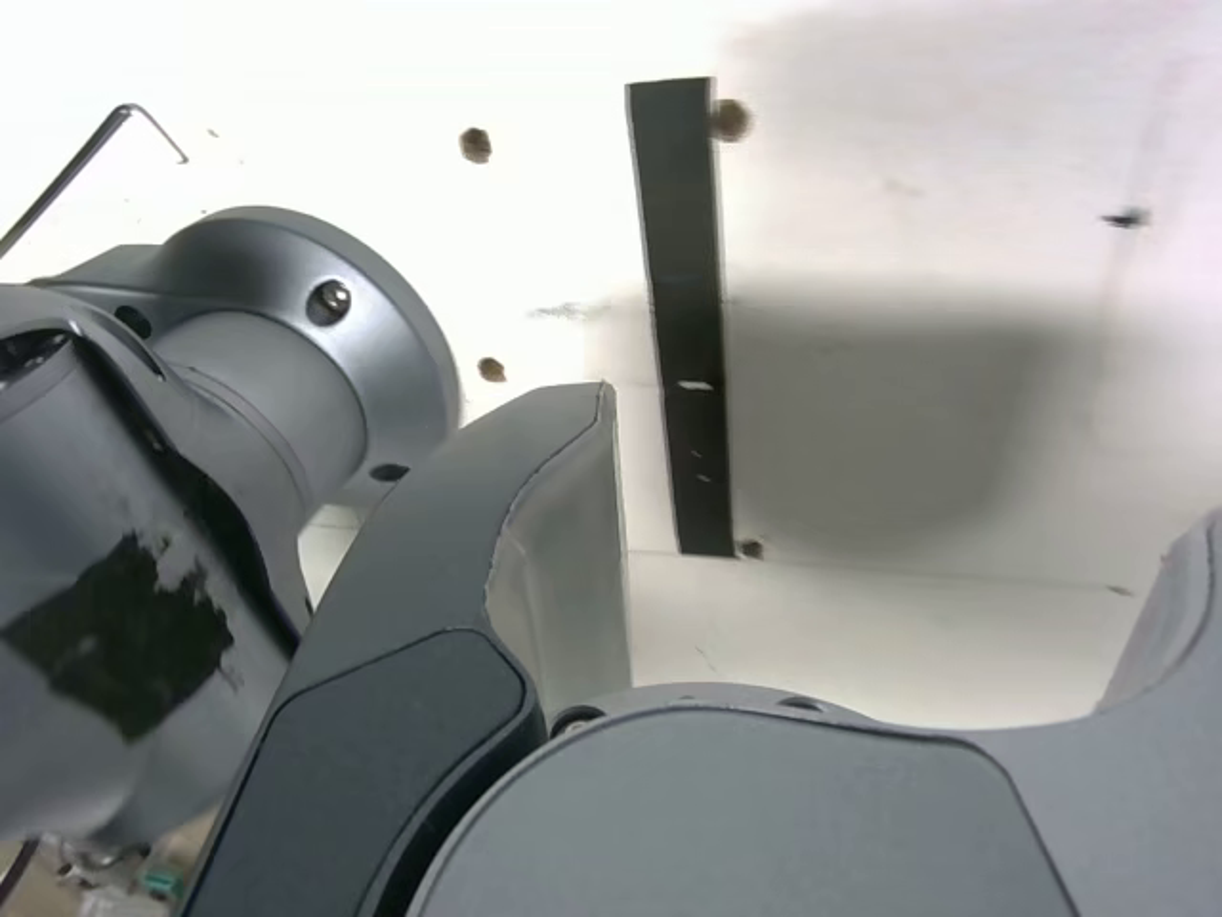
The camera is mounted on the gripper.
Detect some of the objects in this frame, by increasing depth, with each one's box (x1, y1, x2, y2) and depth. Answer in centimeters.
- black strip: [628, 78, 735, 556]; 17.5 cm
- metal hex key: [0, 103, 189, 258]; 20.7 cm

